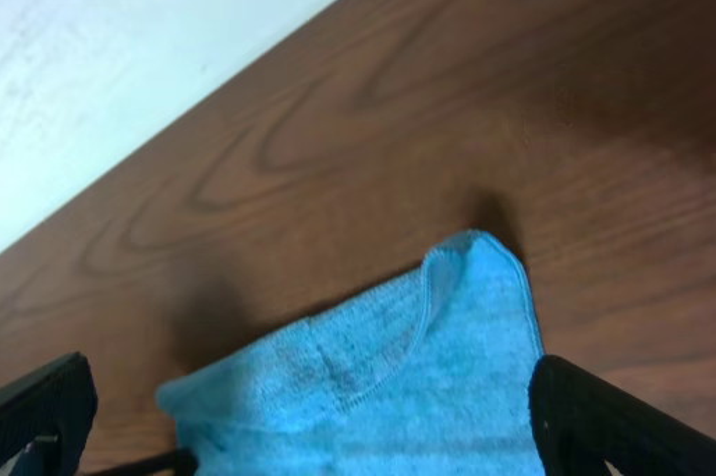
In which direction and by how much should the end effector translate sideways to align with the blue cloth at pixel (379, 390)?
Right: 1.9 inches
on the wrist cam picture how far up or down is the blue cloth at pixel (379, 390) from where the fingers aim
Down: 5.9 inches
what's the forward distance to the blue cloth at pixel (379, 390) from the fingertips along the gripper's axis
5.9 inches
